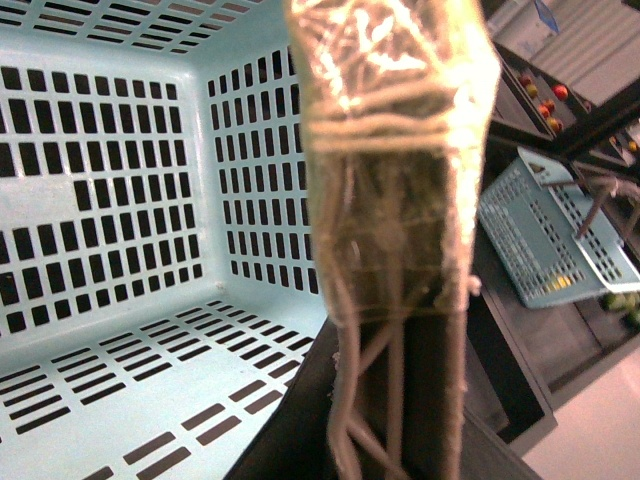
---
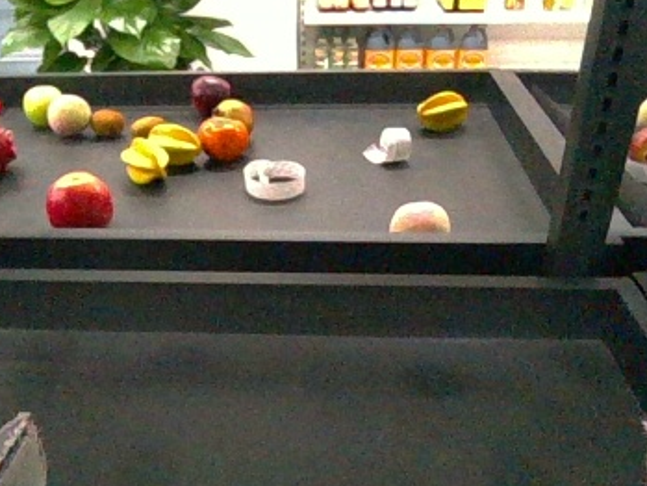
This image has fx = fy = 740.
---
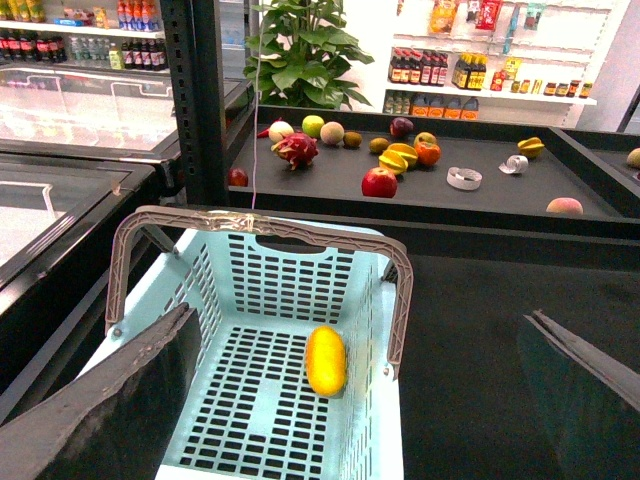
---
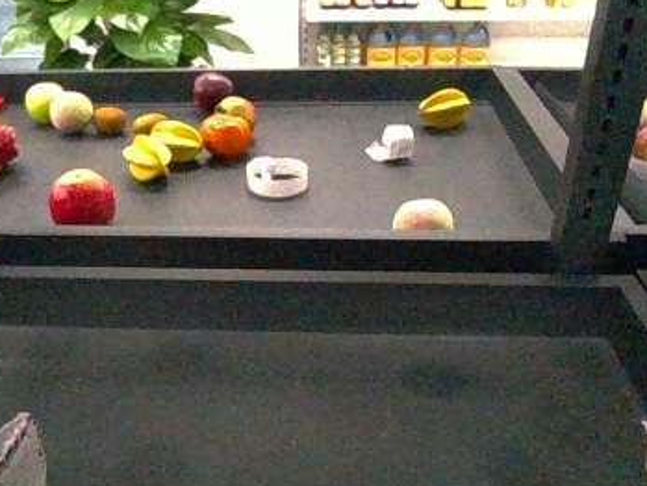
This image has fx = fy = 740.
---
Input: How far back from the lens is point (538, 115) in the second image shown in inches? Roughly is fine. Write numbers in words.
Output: fifty-one inches
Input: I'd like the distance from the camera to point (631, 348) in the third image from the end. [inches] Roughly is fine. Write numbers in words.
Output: thirty-one inches
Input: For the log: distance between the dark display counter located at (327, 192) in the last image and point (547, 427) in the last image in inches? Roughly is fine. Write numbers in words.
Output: twenty-one inches
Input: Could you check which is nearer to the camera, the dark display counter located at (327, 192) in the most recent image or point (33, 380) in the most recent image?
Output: point (33, 380) in the most recent image
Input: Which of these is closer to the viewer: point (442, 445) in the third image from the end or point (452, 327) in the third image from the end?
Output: point (442, 445) in the third image from the end
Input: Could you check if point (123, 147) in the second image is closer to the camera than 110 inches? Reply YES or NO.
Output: YES
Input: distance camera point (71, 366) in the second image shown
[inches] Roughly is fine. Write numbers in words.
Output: thirty-one inches
